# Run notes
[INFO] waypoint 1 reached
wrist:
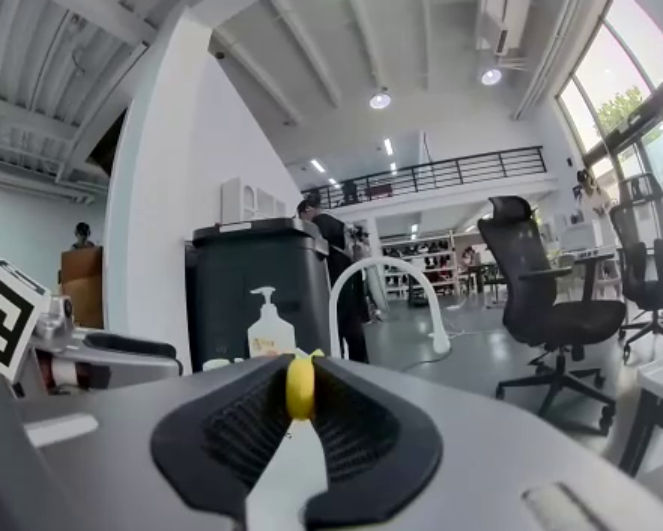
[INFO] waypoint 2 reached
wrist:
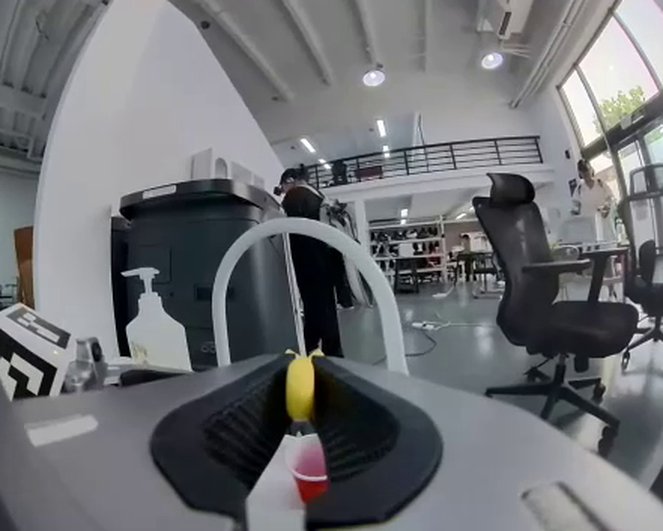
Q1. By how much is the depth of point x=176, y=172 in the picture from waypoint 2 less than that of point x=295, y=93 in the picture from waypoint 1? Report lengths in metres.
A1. 3.53

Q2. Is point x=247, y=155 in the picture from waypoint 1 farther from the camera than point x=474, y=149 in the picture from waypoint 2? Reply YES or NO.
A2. NO

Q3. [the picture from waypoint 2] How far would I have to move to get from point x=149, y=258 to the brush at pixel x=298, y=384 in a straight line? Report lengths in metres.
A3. 0.74

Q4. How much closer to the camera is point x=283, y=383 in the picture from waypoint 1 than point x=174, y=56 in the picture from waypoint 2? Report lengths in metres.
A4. 1.31

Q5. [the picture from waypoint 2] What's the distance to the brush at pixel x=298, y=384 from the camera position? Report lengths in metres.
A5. 0.09

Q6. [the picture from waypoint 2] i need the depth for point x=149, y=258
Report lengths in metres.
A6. 0.58

